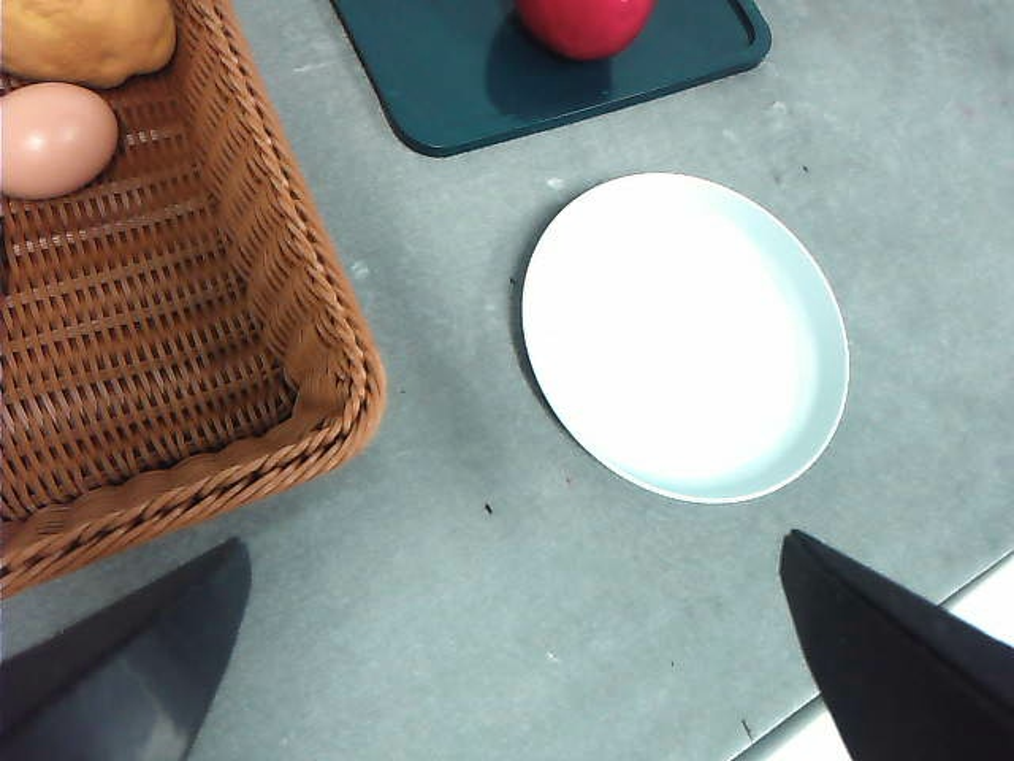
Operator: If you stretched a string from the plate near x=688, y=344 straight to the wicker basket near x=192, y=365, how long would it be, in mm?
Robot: 250 millimetres.
